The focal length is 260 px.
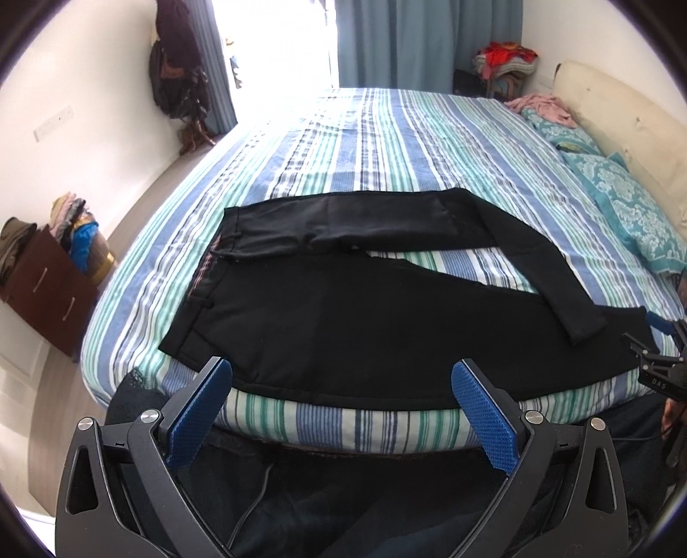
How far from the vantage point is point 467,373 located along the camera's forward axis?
0.310ft

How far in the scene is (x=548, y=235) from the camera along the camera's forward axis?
18.49 inches

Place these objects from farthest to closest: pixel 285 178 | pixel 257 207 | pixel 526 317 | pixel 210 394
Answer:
pixel 285 178
pixel 257 207
pixel 526 317
pixel 210 394

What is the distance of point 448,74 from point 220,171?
214.3cm

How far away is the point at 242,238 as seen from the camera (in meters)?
0.469

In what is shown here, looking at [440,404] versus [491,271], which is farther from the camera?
[491,271]

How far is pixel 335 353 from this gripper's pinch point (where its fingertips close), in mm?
190

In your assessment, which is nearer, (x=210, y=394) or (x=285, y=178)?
(x=210, y=394)

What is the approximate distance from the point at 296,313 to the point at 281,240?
0.471 ft

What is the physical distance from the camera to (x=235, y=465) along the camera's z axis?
0.245 metres

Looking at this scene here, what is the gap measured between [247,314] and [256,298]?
0.029 meters

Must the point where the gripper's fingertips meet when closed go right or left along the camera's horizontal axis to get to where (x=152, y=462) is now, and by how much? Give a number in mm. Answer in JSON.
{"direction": "left", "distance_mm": 48}

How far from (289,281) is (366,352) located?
155 millimetres

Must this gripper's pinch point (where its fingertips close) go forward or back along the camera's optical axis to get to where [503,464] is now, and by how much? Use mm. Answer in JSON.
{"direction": "back", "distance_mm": 74}

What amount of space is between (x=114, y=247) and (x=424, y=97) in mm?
2184

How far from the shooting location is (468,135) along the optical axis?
2.729ft

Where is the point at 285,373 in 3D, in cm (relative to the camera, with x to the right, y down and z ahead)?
(-6.5, 10.6, 29.8)

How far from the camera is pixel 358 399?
27.8 cm

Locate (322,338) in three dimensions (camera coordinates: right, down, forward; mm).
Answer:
(-22, 69, 326)

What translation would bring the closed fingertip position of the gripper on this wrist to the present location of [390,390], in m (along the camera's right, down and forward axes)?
(0.058, 0.088, 0.151)

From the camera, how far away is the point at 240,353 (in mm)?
315

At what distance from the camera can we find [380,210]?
505mm

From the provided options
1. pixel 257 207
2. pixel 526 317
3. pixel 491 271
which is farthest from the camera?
pixel 257 207

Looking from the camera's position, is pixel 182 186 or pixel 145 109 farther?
pixel 145 109

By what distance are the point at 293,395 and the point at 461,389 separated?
0.229 metres

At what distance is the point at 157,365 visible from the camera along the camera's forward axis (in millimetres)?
313

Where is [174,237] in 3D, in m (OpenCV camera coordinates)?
(-0.375, -0.105, 0.511)
